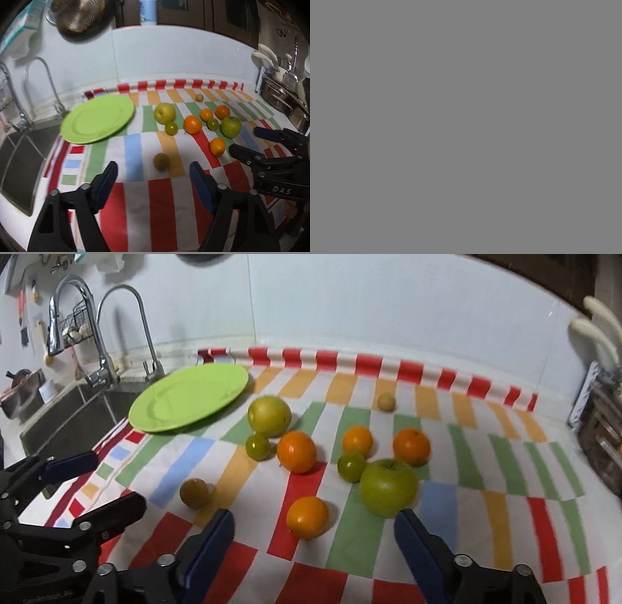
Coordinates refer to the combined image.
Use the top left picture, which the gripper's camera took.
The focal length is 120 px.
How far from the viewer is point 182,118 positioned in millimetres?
296

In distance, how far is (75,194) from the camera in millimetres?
59

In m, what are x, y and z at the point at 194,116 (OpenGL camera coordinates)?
(0.086, 0.032, -0.240)

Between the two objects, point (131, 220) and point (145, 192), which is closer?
point (131, 220)

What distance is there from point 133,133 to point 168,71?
0.295m

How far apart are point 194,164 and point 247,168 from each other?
0.563ft

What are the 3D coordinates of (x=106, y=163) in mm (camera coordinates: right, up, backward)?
(-89, -58, -204)

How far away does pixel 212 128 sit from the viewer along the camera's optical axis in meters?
0.250

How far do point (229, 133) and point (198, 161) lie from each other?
0.325ft

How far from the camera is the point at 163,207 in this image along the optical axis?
0.483 ft

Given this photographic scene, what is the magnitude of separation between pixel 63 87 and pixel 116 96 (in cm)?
26.5

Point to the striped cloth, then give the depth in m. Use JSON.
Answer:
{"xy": [160, 209], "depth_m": 0.144}

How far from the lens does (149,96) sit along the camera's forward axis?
1.287 feet

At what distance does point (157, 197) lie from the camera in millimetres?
159

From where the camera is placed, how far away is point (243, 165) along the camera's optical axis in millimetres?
181

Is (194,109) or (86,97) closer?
(194,109)

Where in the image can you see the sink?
(17, 155)

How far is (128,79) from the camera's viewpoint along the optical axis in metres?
0.412
